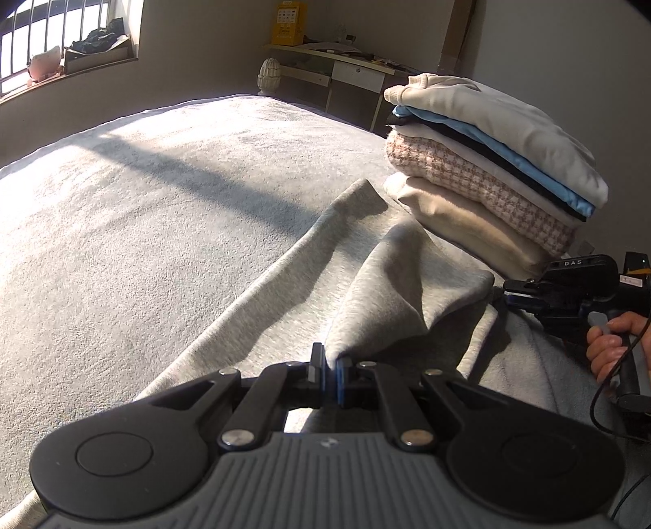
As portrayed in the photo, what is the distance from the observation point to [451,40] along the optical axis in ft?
3.532

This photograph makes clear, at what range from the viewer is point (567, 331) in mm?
262

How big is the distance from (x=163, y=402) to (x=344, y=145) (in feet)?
2.112

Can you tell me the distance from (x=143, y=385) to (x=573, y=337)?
16.96 inches

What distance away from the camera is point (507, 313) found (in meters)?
0.333

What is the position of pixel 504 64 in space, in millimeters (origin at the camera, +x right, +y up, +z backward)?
(877, 1059, -1032)

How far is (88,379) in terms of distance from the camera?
0.596 ft

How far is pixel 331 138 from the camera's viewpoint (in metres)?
0.650

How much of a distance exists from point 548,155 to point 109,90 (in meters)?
1.580

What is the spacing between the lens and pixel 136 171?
0.412 metres

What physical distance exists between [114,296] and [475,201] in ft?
1.469

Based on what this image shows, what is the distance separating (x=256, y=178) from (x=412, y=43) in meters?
1.451

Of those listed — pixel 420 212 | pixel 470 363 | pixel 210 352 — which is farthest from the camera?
pixel 420 212

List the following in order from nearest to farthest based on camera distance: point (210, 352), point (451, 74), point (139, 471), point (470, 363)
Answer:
point (139, 471)
point (210, 352)
point (470, 363)
point (451, 74)

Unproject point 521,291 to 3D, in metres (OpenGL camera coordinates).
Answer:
(0.228, -0.017, -0.305)

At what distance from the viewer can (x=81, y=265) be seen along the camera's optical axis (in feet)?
0.849

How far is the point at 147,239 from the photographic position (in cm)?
30.8

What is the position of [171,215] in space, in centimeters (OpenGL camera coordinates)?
(-20.2, 8.0, -34.8)

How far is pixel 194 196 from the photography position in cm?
38.4

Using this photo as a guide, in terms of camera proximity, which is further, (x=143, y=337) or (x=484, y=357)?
(x=484, y=357)

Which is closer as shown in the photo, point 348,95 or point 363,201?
point 363,201

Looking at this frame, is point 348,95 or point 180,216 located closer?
point 180,216

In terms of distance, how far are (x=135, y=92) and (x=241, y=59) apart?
23.07 inches
